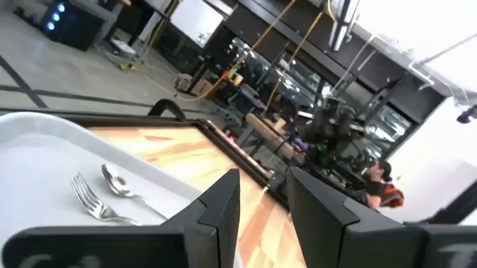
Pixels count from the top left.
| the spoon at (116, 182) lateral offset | left: 19 centimetres |
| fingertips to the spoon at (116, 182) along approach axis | 21 centimetres |
